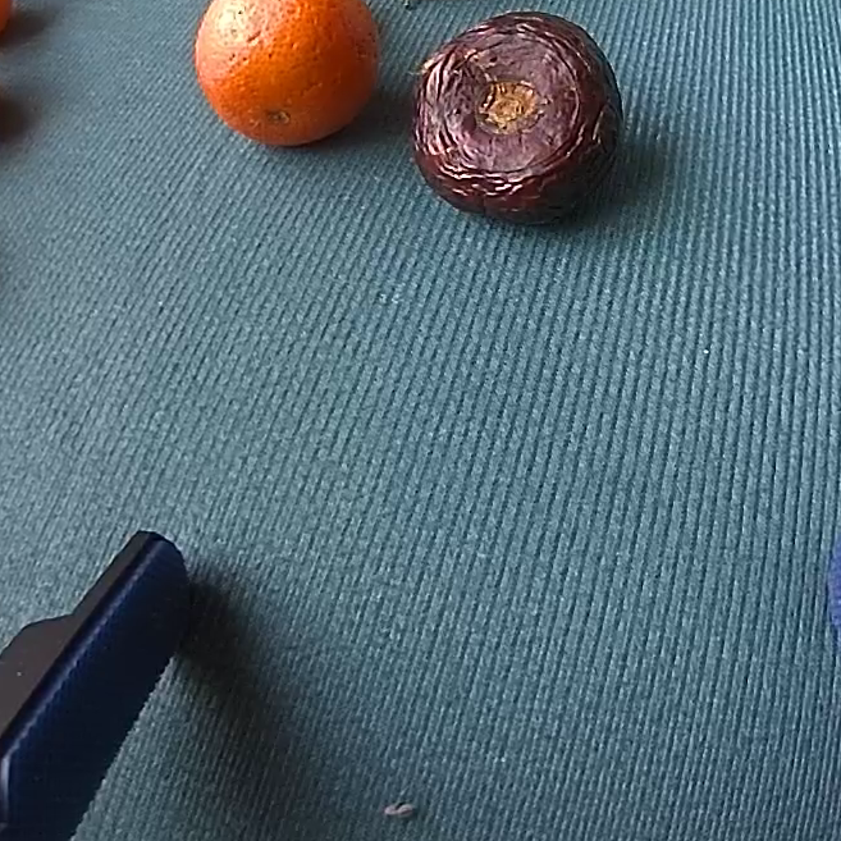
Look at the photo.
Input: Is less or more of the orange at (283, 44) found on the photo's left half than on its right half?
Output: More.
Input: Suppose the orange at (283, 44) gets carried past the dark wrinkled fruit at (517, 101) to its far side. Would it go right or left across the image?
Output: Right.
